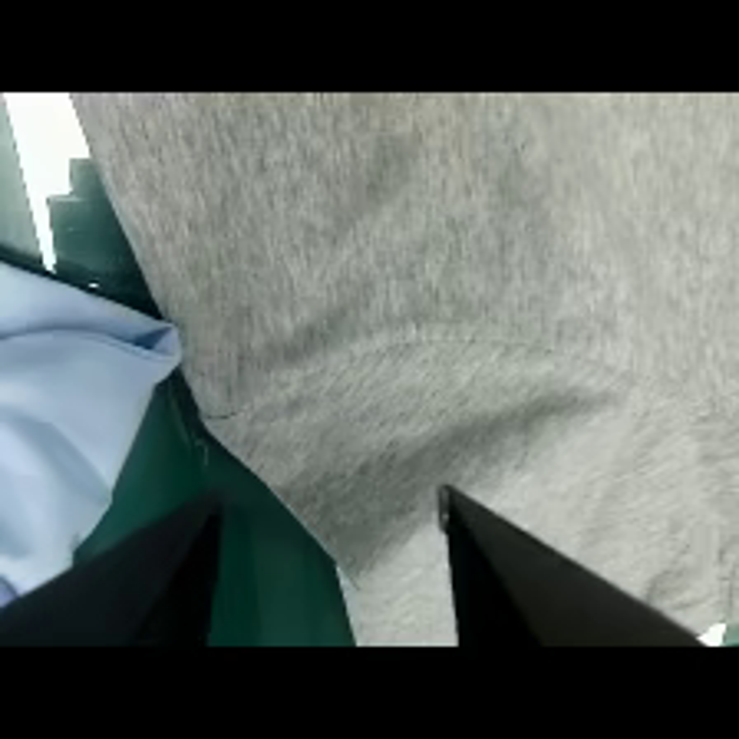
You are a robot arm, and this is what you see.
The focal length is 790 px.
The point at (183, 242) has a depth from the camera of 21.7 centimeters.
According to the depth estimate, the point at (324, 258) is 22.7 centimeters from the camera.
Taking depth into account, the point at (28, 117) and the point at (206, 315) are 6.8 centimeters apart.
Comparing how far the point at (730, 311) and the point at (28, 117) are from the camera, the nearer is the point at (28, 117).
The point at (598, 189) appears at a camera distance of 23.5 centimeters.
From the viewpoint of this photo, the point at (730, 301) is 26.1 centimeters away.
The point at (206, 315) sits 22.7 centimeters from the camera.
